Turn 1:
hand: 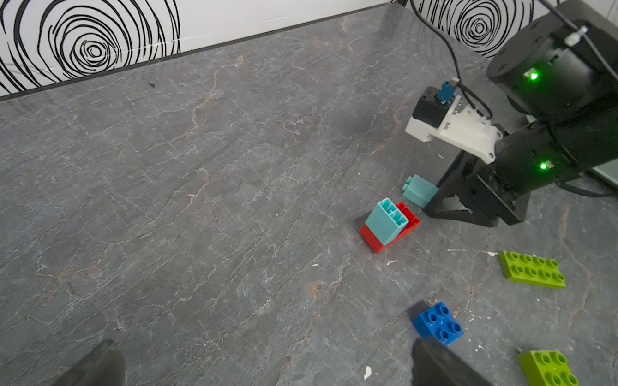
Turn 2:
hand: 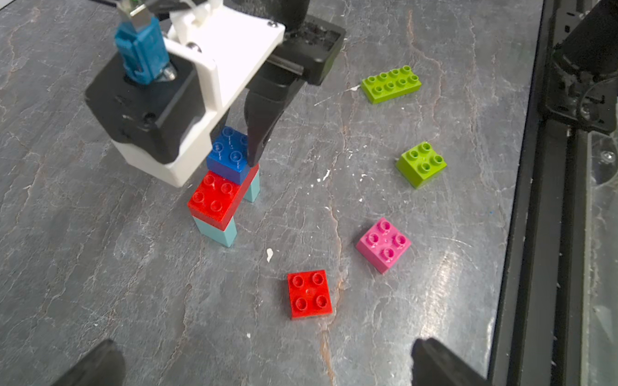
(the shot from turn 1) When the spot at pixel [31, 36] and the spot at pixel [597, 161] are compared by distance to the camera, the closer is the spot at pixel [597, 161].
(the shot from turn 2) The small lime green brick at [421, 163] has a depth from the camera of 317 millimeters.
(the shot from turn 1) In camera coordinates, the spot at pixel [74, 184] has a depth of 334 millimeters.
